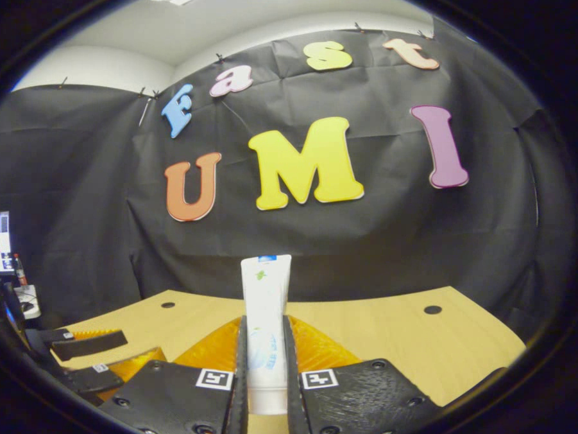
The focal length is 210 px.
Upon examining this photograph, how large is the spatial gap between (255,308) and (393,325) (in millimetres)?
438

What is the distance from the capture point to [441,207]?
49.3 centimetres

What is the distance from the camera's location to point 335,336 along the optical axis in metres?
0.384

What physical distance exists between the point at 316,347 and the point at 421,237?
585 millimetres

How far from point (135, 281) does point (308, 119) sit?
124.6cm

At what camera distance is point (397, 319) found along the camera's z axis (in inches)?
15.84

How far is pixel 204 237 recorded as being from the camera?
766 mm

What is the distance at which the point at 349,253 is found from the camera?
604 millimetres

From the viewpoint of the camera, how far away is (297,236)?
663 millimetres

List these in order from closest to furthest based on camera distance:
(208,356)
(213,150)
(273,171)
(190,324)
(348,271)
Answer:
(208,356) < (190,324) < (348,271) < (273,171) < (213,150)

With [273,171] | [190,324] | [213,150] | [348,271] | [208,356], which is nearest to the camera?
[208,356]

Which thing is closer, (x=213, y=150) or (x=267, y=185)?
(x=267, y=185)

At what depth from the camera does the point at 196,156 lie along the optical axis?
84.6cm

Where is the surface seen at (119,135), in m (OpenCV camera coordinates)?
(-1.074, -0.622, 0.881)

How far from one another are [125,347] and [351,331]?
54.3 cm

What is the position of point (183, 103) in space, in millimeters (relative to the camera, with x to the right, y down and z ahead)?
(-609, -785, 933)

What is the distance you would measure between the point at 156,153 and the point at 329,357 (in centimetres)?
128.2

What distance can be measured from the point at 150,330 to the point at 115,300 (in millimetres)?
642

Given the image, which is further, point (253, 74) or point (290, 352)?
point (253, 74)

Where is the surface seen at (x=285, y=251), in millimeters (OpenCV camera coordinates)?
(-10, 129, 670)

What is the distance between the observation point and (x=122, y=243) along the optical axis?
846 mm

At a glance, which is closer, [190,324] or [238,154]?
[190,324]

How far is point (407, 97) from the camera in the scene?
20.72 inches
